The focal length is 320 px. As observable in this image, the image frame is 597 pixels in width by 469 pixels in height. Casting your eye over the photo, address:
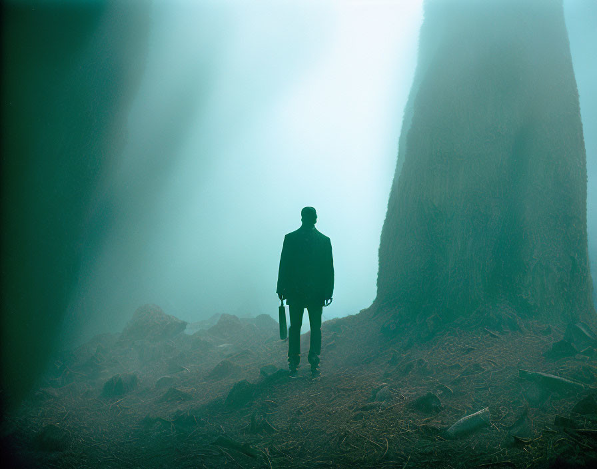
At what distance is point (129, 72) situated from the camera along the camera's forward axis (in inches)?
291

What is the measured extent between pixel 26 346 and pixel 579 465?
6909 millimetres

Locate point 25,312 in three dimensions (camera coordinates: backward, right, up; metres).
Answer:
(-5.04, -4.30, -1.23)

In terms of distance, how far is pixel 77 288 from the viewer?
7.35m

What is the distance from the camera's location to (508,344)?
509cm

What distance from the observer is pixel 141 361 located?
7.90 metres

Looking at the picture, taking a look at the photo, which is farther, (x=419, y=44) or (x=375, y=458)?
(x=419, y=44)

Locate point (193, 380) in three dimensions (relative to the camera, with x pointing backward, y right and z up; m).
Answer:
(-6.27, -2.06, -2.86)

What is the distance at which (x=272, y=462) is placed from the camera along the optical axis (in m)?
2.90

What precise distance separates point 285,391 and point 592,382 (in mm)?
3705

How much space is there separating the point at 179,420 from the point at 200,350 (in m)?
4.41

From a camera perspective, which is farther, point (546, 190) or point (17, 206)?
point (546, 190)

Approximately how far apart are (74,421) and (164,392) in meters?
1.54

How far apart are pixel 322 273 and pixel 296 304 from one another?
644mm

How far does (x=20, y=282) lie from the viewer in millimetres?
4867

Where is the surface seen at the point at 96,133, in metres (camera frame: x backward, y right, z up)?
(-6.48, -4.09, 2.05)

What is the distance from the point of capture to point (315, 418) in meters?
3.71

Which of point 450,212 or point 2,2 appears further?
point 450,212

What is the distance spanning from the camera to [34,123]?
16.0 ft

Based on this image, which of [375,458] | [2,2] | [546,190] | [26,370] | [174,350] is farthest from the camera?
[174,350]

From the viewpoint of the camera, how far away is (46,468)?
3100 millimetres

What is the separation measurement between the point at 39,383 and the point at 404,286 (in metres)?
7.00

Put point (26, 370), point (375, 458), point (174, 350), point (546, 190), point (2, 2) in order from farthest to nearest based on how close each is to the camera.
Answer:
1. point (174, 350)
2. point (546, 190)
3. point (26, 370)
4. point (2, 2)
5. point (375, 458)
